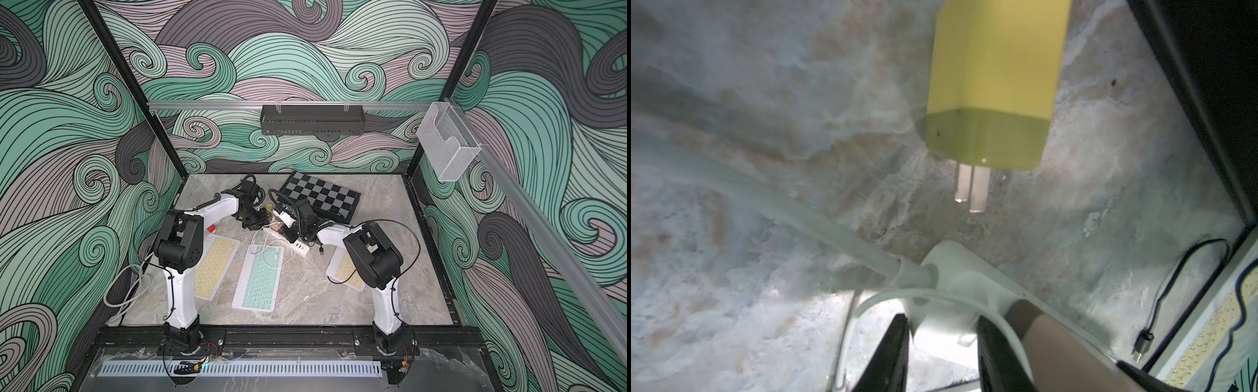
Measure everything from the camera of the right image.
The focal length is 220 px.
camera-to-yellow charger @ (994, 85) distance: 55mm.
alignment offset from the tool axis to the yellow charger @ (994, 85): 13mm right, 87mm up.
